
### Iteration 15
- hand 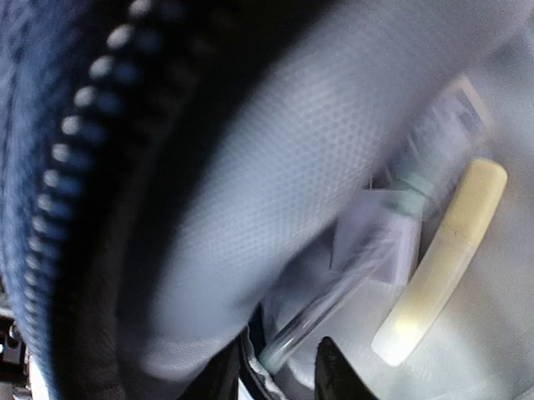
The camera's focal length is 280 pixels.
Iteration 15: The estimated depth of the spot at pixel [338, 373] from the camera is 2.6 in.

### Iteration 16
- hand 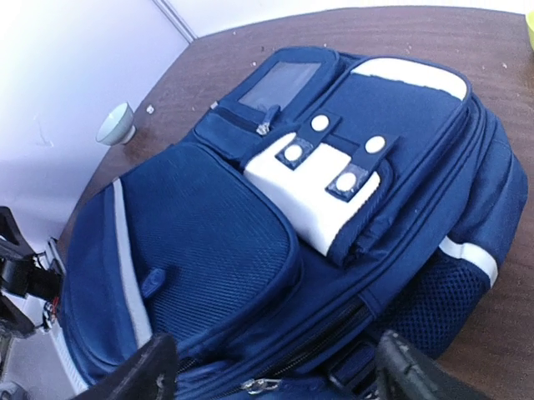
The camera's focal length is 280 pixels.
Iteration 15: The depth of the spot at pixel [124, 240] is 2.7 in.
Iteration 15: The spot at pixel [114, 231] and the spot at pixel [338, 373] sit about 2.8 in from each other.
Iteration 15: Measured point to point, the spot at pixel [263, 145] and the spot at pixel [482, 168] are 4.9 in apart.
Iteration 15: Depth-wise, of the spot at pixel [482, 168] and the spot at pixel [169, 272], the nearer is the spot at pixel [169, 272].
